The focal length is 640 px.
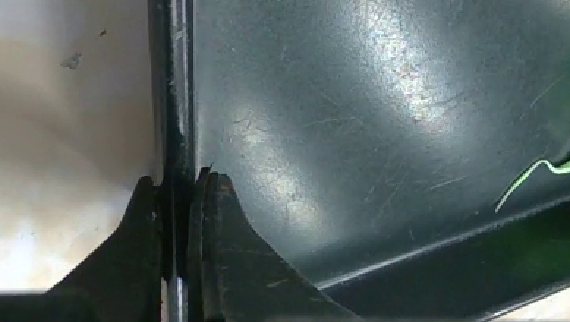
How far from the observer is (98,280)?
0.086 meters

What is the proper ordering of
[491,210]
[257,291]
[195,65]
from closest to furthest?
[257,291]
[195,65]
[491,210]

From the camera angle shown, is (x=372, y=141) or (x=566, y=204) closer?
(x=372, y=141)

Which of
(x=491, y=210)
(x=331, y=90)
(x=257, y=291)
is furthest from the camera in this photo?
(x=491, y=210)

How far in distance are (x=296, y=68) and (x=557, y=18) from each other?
0.086 meters

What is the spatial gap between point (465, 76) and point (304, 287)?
0.372 ft

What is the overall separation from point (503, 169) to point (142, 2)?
0.149 metres

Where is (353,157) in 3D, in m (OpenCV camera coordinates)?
(0.018, -0.001, 0.183)

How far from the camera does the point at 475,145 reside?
8.25 inches

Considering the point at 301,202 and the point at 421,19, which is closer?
the point at 421,19

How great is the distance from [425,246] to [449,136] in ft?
0.162

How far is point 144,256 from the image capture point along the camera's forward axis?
9.6 centimetres

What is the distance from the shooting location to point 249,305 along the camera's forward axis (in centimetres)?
8.1

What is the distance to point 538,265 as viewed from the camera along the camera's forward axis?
9.58 inches

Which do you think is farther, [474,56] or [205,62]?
[474,56]

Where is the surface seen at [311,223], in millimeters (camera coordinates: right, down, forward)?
(7, 18, 191)

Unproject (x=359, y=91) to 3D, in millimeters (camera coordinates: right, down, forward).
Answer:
(19, -18, 167)

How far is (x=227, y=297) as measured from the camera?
0.083m

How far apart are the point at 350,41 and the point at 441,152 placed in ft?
0.208

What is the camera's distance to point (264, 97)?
151 millimetres

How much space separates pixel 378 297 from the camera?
220 millimetres

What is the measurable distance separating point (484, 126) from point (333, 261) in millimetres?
63

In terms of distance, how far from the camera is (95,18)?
0.117 m
